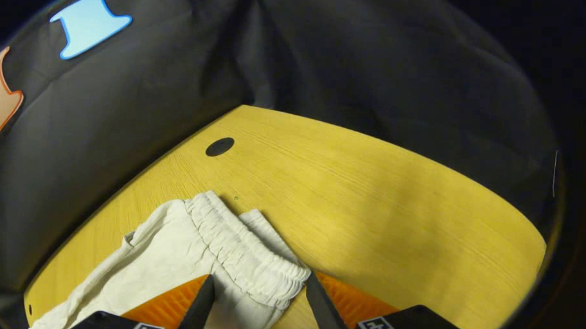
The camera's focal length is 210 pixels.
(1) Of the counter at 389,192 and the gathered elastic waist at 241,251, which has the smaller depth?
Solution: gathered elastic waist
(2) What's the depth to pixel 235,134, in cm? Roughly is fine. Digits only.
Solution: 38
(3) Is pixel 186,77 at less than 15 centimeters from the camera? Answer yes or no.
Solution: No.
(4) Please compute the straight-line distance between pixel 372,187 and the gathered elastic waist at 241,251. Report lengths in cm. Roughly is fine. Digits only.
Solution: 15
